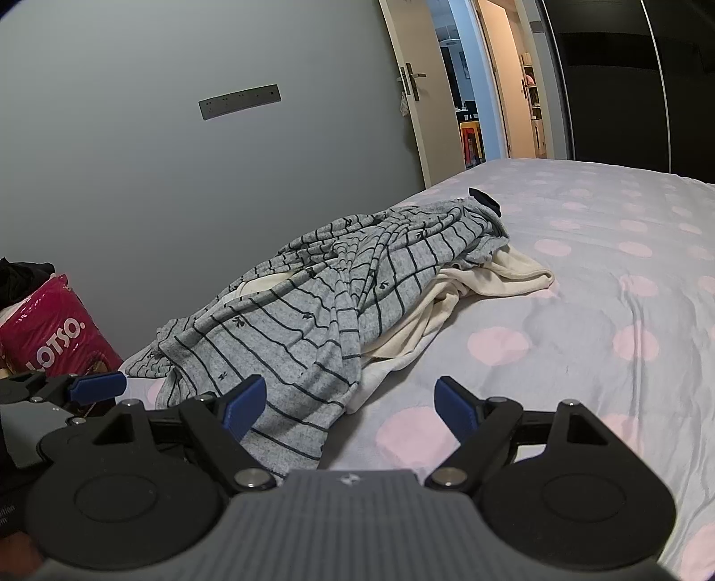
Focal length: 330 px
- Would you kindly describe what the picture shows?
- A robot gripper is in front of a bed with a pale, pink-spotted cover, where striped grey clothing and cream fabric lie crumpled near a grey wall and an open door.
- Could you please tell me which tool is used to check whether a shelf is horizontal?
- A spirit level
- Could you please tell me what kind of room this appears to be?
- A bedroom
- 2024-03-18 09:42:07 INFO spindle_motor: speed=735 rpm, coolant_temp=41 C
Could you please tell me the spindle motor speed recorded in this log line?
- The recorded spindle motor speed is 735 rpm.
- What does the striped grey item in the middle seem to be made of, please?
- Soft fabric
- Is the surface at (484, 79) set back farther from the camera than the bed sheet at pixel (581, 313)? (Y/N)
- Y.
